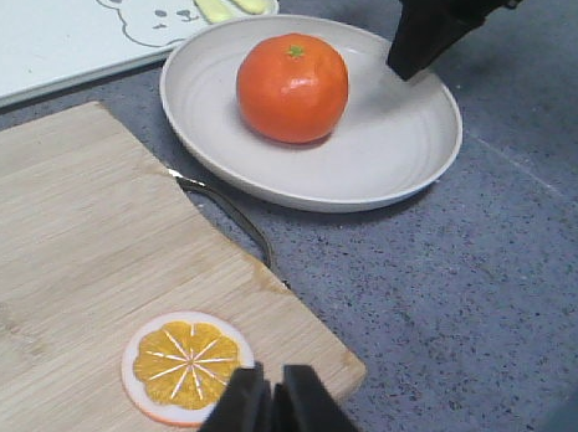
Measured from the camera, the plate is 16 inches away.
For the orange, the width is 3 inches.
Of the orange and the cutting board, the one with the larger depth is the orange.
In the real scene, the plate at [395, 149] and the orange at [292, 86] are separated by 4 inches, point to point.
